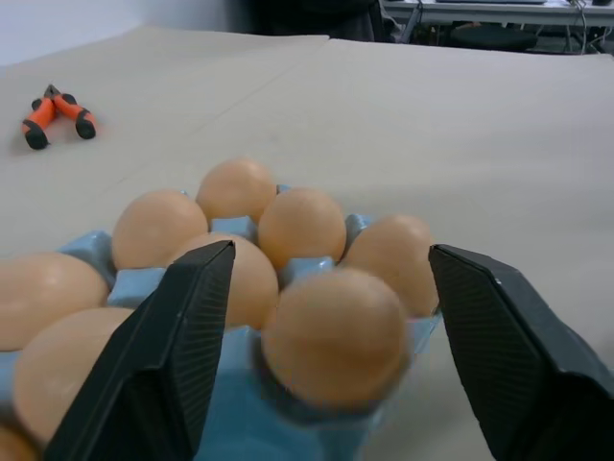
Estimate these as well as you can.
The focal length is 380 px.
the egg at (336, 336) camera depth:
3.9 inches
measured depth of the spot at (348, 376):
3.9 inches
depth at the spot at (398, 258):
5.8 inches
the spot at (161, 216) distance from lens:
6.6 inches
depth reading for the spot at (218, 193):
7.8 inches
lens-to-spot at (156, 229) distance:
6.5 inches
